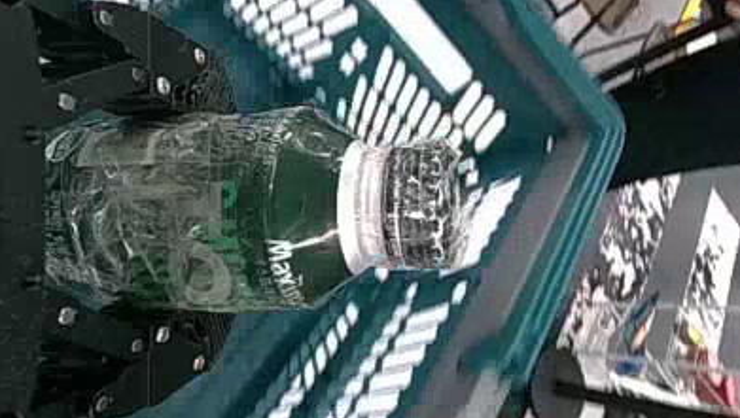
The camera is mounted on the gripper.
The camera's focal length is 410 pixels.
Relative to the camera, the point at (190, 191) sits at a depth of 136 mm.
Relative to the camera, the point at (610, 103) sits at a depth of 241 mm.
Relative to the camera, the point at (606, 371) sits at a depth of 1753 mm.
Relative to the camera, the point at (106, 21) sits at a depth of 120 mm.
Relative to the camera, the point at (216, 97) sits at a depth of 171 mm.
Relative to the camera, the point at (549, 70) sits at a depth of 234 mm.
